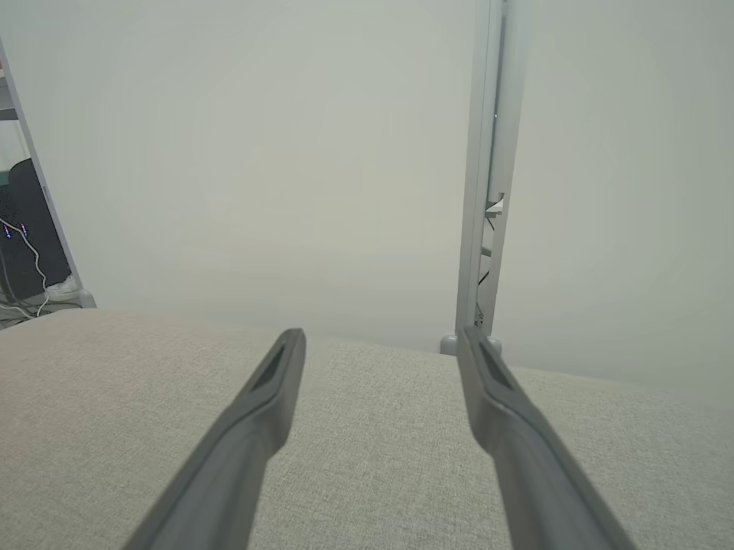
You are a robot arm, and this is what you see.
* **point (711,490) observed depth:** 23.2 cm
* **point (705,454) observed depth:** 26.5 cm
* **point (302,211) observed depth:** 73.2 cm
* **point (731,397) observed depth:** 57.1 cm
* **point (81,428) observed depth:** 30.4 cm
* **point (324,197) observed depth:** 70.7 cm
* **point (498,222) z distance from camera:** 62.7 cm
